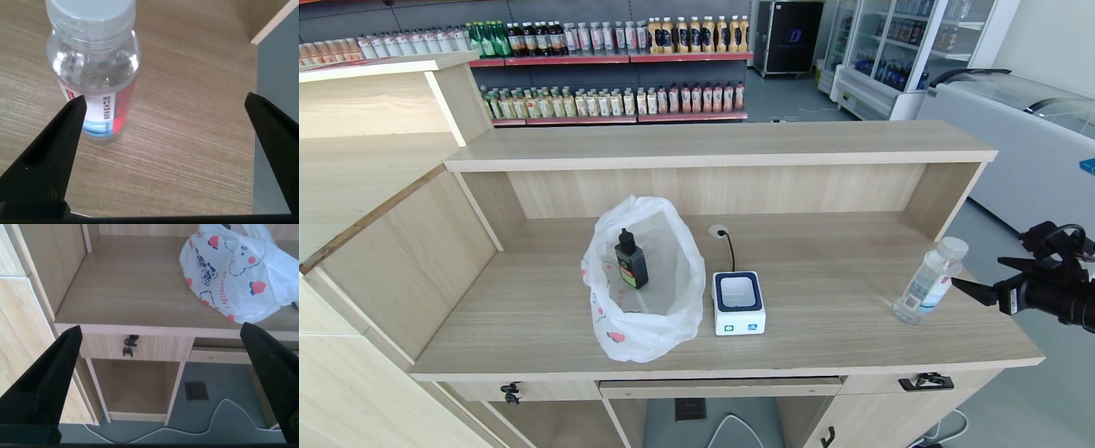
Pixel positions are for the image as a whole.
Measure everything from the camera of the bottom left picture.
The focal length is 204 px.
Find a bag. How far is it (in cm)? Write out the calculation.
Position in the image: (241, 267)
Opposite edges: (216, 309), (273, 240)
Size in the image = sqrt((273 - 216)^2 + (309 - 240)^2) = 89 px
Real size ≈ 16.1 cm
Distance = focal length * real size / size in the image = 204 * 16.1 / 89 = 36.9 cm
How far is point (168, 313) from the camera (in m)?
0.481
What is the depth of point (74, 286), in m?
0.542
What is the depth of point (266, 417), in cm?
100.7
